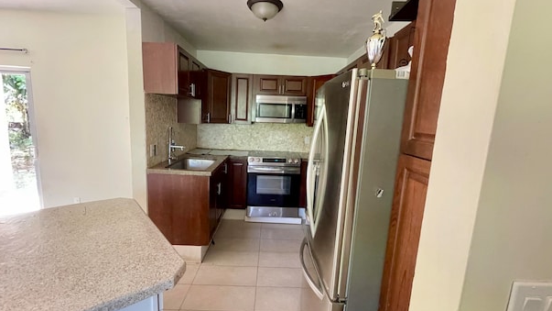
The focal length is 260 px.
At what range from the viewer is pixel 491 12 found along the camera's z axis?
16.4 inches

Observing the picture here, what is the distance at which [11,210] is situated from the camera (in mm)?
3013

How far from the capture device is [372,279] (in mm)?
1220

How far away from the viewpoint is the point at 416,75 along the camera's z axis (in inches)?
38.1

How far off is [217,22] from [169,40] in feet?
2.05

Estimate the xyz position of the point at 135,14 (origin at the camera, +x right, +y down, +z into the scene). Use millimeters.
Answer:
(-1268, -1267, 2310)

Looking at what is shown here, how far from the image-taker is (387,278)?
1.12 m

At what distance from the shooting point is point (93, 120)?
9.30 ft

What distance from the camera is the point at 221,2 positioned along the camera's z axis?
7.43 feet

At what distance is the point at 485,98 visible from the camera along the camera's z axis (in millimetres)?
421

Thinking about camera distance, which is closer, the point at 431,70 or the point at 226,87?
the point at 431,70

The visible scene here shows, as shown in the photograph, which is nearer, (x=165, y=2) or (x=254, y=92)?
(x=165, y=2)

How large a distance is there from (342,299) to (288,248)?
1815 millimetres

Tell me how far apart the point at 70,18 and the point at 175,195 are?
216 centimetres

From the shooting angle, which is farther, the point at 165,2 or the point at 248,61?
the point at 248,61

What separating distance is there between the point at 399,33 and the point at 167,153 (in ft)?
8.47

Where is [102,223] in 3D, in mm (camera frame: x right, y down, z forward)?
(-779, 303, 1148)

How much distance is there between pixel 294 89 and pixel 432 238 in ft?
11.0

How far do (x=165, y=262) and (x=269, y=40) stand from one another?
3.10 metres

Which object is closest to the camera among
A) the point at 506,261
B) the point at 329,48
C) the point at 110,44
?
the point at 506,261

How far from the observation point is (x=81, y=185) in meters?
2.92

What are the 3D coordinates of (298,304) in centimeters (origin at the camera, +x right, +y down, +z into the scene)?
(19, 121, 210)

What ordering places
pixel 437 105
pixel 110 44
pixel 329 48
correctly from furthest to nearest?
pixel 329 48, pixel 110 44, pixel 437 105
